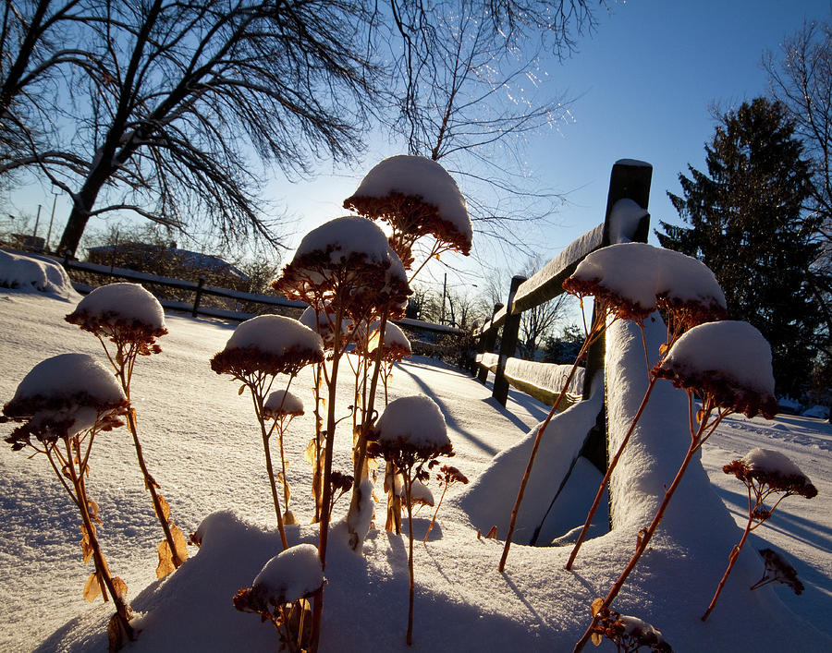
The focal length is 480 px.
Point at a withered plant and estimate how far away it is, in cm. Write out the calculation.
Location: (679, 313)
Endpoints: (568, 568), (693, 260)
Apparent size = √((693 - 568)² + (568 - 260)²) = 332 px
True size ≈ 42.6 cm
Distance = focal length × true size / apparent size = 480 × 42.6 / 332 = 61.6 cm
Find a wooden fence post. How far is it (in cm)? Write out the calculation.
Location: (619, 189)
Endpoints: (592, 461), (633, 162)
Apparent size = √((633 - 592)² + (461 - 162)²) = 302 px
True size ≈ 84.7 cm
Distance = focal length × true size / apparent size = 480 × 84.7 / 302 = 134.6 cm
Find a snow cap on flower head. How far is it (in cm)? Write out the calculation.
Location: (344, 265)
Endpoints: (283, 269), (399, 263)
Apparent size = √((399 - 283)² + (269 - 263)²) = 116 px
True size ≈ 13.2 cm
Distance = focal length × true size / apparent size = 480 × 13.2 / 116 = 54.6 cm
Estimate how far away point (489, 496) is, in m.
1.066
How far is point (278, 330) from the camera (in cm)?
61.4
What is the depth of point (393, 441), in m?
0.575
